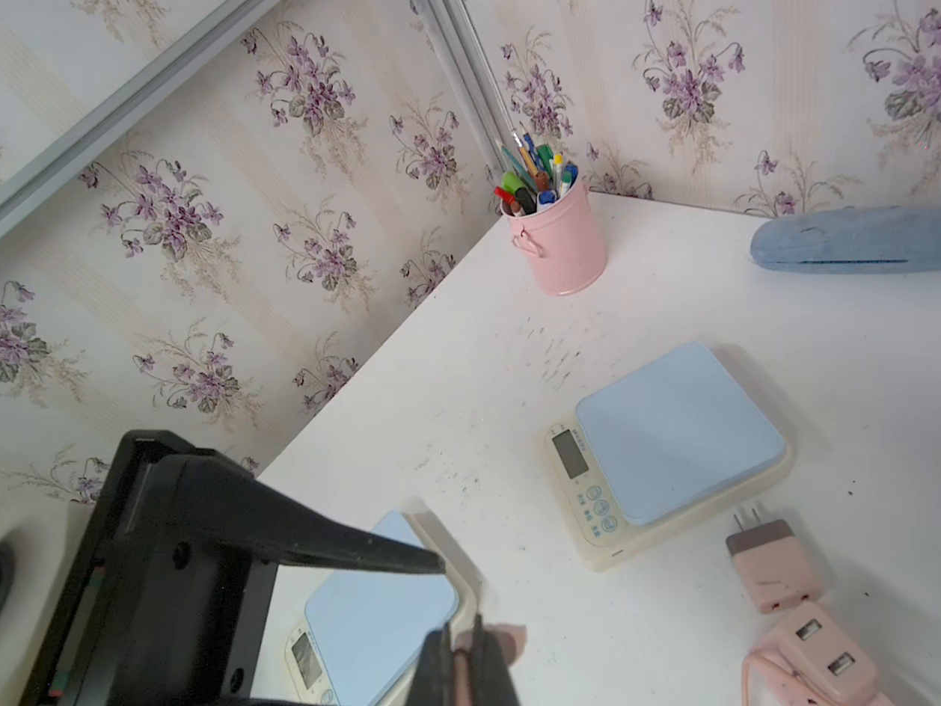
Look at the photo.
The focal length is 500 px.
If the gripper pushed the loose pink plug adapter sideways away from itself, which way would the loose pink plug adapter slide, left or right, from the camera's view? -> right
Drag the loose pink plug adapter horizontally toward the nearest side edge of the frame. Which of its sides is at the front, left or right? -> right
To move the blue-topped cream scale @ (666, 441) to the centre of the picture, should it be slid left or right? -> left
